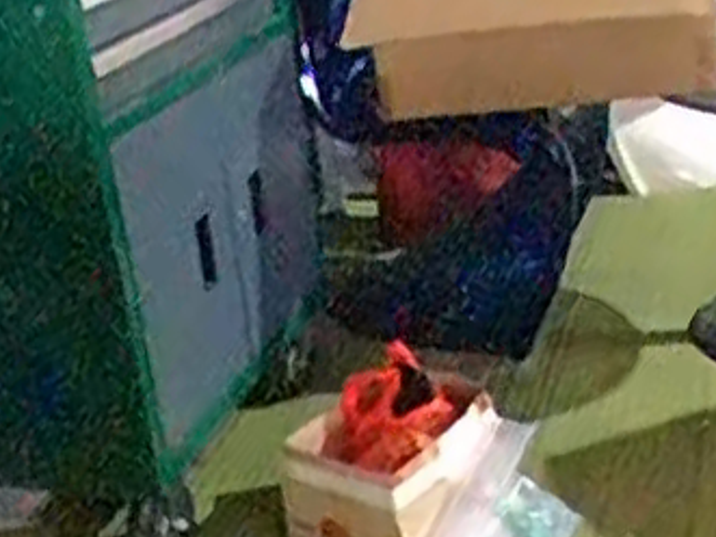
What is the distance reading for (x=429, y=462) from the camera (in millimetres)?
1552

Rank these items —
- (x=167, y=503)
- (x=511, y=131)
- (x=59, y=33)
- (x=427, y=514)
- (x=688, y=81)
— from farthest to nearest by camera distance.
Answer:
(x=511, y=131)
(x=688, y=81)
(x=167, y=503)
(x=427, y=514)
(x=59, y=33)

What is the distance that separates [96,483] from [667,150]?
145.6 centimetres

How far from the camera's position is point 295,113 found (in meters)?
2.096

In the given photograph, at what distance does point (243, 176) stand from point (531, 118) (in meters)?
0.551

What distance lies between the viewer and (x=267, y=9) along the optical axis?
1.972 meters

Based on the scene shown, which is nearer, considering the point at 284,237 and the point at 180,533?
the point at 180,533

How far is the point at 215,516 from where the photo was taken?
5.596 ft

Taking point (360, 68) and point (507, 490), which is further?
point (360, 68)

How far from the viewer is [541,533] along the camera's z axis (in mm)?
1653

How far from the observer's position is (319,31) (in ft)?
6.524

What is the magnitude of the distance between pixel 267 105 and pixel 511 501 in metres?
0.777

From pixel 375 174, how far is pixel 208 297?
74.9cm

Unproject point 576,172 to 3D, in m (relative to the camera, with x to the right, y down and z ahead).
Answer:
(0.410, -0.181, 2.344)

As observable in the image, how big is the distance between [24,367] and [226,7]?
668mm

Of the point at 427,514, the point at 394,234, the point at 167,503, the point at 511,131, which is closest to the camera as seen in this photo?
the point at 427,514

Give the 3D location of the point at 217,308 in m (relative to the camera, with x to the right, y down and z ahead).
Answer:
(-0.205, 0.058, 1.803)

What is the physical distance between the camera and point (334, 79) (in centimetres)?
209.7

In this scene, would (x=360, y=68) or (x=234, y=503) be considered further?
(x=360, y=68)

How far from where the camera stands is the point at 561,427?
6.645 feet

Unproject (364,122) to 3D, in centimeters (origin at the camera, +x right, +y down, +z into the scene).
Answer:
(1.2, -26.7, 227.3)

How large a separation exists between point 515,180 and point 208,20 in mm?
701

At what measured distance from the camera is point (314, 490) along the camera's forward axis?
64.71 inches
